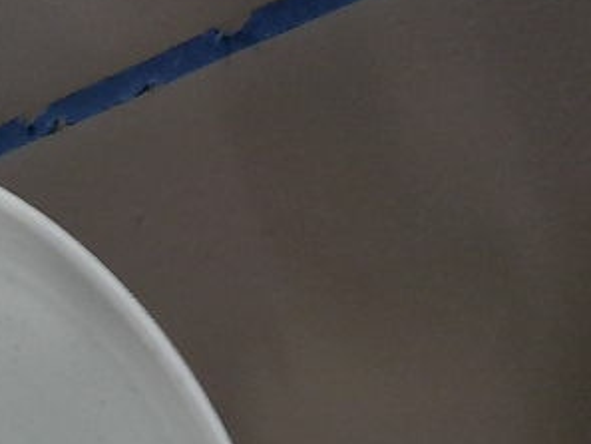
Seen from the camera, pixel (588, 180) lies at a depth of 248 mm.
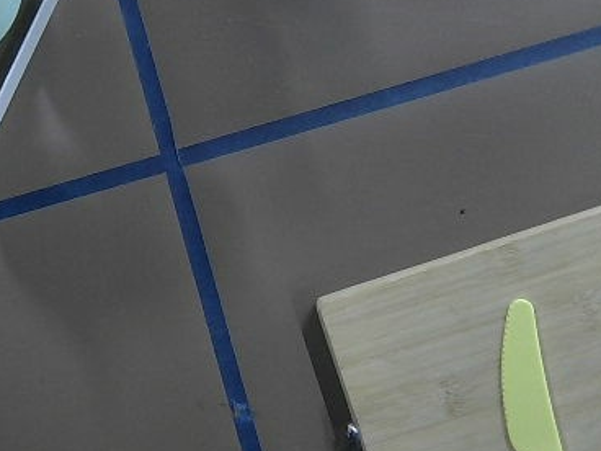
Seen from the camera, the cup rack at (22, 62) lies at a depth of 394 mm.
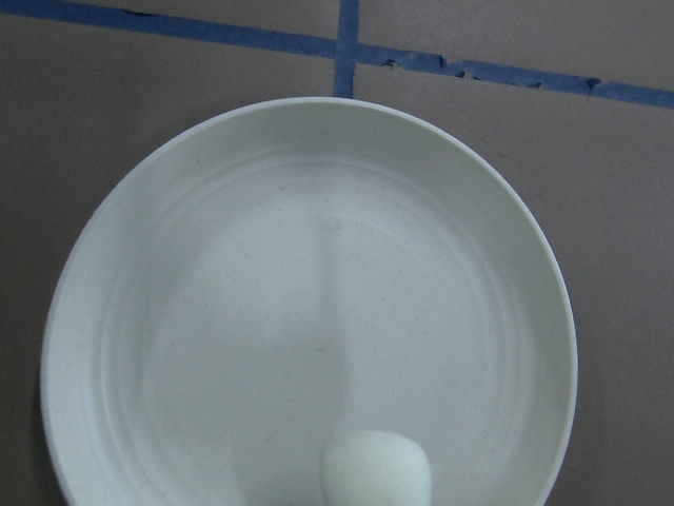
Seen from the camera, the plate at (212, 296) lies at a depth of 203 mm.
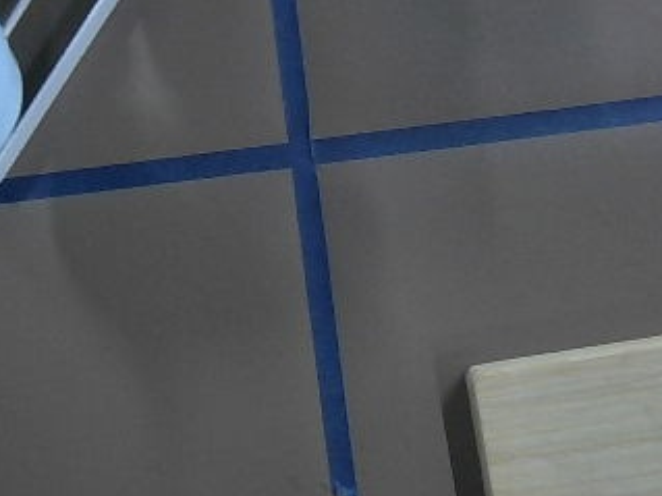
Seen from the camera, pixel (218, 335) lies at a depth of 376 mm.
